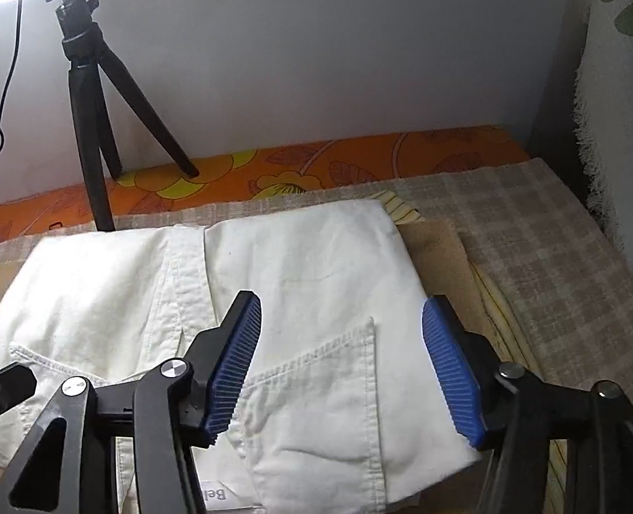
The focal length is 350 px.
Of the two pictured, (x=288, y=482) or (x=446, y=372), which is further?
(x=288, y=482)

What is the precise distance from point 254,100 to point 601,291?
0.367 m

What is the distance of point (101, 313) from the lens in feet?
0.577

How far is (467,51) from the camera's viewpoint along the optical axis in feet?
1.028

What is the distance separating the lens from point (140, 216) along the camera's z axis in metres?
0.272

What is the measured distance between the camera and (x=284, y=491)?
0.126 m

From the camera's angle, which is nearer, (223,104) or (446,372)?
(446,372)

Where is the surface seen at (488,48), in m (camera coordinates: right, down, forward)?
(0.193, -0.230, 0.311)

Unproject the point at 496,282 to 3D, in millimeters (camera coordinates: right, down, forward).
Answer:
(134, 21, 239)

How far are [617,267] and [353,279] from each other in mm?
261

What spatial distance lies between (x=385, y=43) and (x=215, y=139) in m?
0.196

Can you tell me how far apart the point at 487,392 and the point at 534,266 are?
22.2cm

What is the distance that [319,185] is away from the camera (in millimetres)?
314

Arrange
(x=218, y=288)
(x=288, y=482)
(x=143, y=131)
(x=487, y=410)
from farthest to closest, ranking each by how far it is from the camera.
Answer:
(x=143, y=131), (x=218, y=288), (x=288, y=482), (x=487, y=410)

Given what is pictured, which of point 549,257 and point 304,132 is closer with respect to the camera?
point 549,257

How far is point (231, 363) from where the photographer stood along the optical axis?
8.9 cm

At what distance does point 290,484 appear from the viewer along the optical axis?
12.8cm

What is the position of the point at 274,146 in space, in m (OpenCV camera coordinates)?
(-0.044, -0.114, 0.356)

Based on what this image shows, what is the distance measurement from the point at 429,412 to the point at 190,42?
329 mm

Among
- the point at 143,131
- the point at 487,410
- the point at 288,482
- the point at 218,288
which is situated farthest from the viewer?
the point at 143,131

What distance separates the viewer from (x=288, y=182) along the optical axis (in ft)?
1.032

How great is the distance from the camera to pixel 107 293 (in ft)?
0.601

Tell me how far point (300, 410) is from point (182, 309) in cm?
8.1
